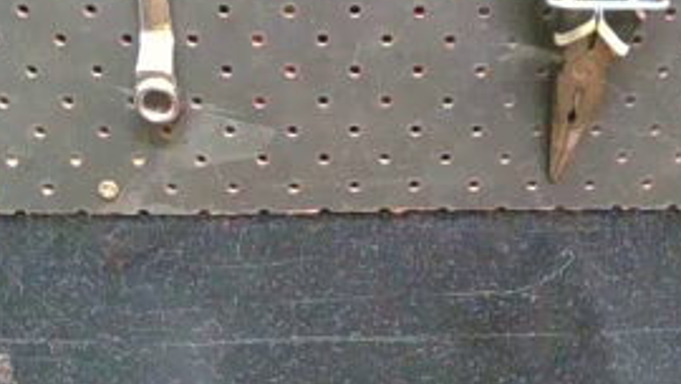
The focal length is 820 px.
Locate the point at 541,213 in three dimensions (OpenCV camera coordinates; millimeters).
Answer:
(89, 9, 362)

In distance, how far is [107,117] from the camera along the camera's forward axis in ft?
1.127

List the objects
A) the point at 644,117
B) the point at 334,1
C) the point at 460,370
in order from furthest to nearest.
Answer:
the point at 644,117 → the point at 334,1 → the point at 460,370

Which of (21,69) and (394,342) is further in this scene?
(21,69)

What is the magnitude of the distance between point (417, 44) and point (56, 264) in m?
0.170

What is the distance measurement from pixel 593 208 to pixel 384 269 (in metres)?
0.101

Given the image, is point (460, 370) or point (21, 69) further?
point (21, 69)

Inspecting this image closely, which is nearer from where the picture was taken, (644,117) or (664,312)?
(664,312)

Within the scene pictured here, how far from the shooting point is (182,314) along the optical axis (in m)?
0.318

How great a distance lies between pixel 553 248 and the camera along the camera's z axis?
34.3 cm

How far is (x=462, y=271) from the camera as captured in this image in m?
0.333

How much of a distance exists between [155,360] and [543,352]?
0.453ft

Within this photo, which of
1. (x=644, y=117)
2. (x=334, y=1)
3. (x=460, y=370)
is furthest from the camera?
(x=644, y=117)

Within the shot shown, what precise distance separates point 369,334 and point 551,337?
67 millimetres

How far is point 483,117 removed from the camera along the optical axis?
0.342 meters

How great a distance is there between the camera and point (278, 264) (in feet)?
1.110

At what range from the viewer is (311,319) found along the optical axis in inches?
12.36

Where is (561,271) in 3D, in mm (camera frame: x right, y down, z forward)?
(90, 32, 332)

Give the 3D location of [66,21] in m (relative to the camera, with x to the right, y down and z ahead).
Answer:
(-0.108, -0.068, 0.325)

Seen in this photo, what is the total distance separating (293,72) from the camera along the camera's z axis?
0.334 m

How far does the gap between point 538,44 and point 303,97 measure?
0.099m

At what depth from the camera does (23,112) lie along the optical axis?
342mm

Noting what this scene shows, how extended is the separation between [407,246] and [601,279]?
8.0 cm
